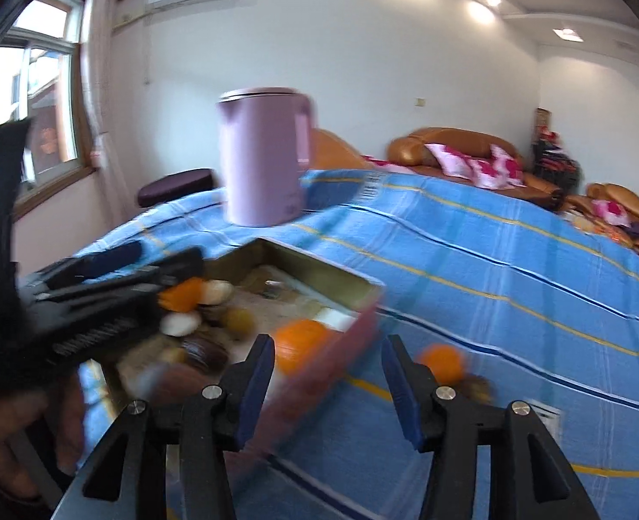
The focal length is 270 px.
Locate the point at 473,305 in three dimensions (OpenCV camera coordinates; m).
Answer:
(0.151, 0.044, 0.229)

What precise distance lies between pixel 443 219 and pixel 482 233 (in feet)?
0.201

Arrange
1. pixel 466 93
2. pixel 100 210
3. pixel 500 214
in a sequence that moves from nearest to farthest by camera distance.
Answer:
1. pixel 500 214
2. pixel 100 210
3. pixel 466 93

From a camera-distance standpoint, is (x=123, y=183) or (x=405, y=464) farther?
(x=123, y=183)

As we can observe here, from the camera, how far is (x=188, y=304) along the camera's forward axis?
7.51 inches

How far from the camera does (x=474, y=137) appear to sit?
7.603 ft

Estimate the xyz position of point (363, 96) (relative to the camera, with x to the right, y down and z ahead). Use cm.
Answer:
(38.7, -148.3, 207.7)

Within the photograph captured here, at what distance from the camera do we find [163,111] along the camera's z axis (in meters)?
1.632

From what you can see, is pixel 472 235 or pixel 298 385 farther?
pixel 472 235

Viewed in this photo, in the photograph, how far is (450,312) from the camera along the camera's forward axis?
0.225m

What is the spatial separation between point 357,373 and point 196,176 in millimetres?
1850

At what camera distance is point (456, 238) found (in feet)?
1.085

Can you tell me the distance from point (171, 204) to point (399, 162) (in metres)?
2.161

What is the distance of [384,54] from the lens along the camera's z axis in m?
1.901

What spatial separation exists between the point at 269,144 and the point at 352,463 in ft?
1.236

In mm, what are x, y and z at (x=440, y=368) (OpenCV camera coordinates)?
(78, 69, 149)

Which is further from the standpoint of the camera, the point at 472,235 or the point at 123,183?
the point at 123,183

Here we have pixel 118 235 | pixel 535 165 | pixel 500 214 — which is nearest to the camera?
pixel 500 214

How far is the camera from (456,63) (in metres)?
2.066

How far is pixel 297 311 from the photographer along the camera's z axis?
0.784 ft

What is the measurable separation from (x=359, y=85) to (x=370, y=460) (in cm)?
255.9

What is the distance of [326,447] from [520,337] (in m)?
0.191

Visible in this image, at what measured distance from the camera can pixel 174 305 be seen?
18.4cm
